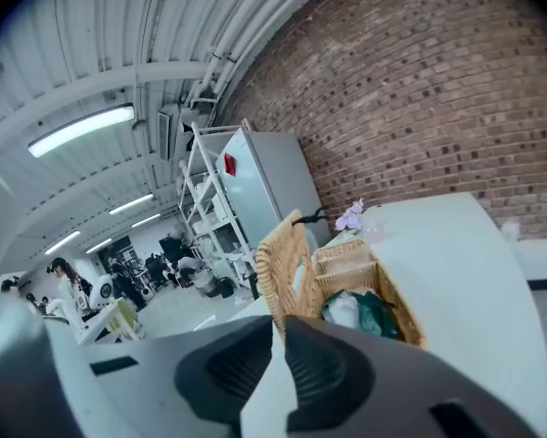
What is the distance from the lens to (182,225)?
5.23m

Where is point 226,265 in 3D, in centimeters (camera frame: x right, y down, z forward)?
(-72.6, 70.2, 225.1)

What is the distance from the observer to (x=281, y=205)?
105.4cm

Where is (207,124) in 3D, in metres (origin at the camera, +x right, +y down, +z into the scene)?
(-1.036, -1.494, 2.177)

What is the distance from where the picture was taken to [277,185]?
3.476 feet

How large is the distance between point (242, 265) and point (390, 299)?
2006 mm

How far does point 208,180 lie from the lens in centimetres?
147.5

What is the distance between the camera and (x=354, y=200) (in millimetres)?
1176

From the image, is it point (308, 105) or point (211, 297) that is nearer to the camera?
point (308, 105)

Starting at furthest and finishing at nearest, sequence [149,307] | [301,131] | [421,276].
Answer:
[149,307] → [301,131] → [421,276]

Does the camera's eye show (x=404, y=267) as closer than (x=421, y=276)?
No

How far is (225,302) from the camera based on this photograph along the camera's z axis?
6.586 feet

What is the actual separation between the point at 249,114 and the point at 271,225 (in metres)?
1.45

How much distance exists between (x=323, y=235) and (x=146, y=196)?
4.34 m

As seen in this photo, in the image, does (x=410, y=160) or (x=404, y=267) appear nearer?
(x=404, y=267)

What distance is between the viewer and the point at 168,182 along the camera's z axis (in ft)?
13.81

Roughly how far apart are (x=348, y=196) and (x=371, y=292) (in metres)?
1.12

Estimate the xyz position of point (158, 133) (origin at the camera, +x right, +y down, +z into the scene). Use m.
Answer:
(-1.746, -1.346, 1.962)

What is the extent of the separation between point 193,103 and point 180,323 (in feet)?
10.04

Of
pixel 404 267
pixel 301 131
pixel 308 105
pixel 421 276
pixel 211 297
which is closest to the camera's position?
pixel 421 276

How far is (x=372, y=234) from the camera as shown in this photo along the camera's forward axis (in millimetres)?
485

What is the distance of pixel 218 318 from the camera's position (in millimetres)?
1657

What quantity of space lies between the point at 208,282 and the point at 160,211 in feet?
12.96
